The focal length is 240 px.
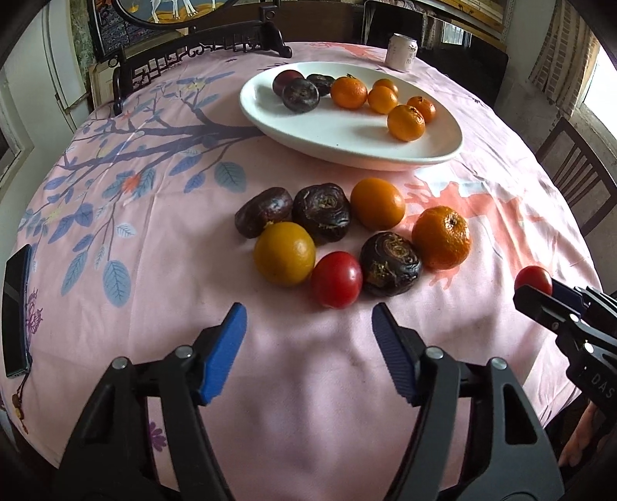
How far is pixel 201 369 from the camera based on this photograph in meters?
0.066

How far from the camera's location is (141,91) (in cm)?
32.2

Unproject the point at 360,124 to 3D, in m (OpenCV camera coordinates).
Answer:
(0.057, -0.133, 0.233)

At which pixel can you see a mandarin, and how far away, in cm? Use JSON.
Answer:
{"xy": [442, 237], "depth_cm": 13.3}

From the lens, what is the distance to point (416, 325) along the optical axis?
13.3cm

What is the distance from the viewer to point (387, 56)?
15.22 inches

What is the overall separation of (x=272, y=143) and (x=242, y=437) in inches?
9.29

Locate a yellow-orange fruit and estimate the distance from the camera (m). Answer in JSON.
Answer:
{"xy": [284, 254], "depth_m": 0.121}

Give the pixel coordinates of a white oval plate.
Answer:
(347, 143)

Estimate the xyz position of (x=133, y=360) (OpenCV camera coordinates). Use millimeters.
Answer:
(-112, 74, 107)

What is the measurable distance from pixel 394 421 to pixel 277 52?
644 mm

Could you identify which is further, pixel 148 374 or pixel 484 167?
pixel 484 167

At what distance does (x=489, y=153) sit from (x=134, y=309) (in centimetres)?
42.5

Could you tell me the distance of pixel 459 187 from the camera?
0.660 feet

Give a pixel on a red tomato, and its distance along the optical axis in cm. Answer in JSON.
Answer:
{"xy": [336, 279], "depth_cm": 12.2}

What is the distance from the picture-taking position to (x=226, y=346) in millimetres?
87

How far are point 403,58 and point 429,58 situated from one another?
2.833ft

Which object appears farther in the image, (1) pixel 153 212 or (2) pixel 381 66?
(2) pixel 381 66

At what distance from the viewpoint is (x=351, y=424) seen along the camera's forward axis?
0.326ft

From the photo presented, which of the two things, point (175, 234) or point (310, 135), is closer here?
point (175, 234)

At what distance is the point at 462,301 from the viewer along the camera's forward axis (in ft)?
0.465

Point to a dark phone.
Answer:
[16,312]
